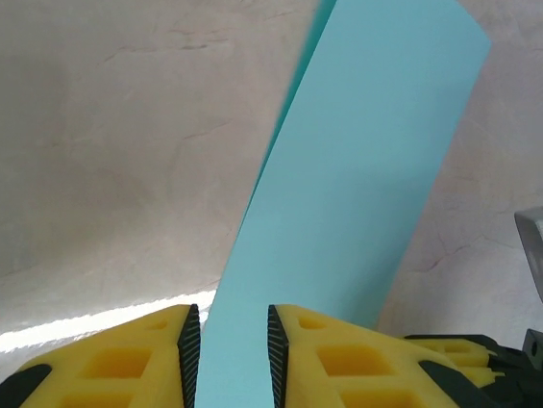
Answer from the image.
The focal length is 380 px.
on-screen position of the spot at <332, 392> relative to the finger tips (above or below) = below
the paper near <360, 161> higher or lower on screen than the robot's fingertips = higher
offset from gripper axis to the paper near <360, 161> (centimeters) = right: 6 and up: 1
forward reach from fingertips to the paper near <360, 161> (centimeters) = 8
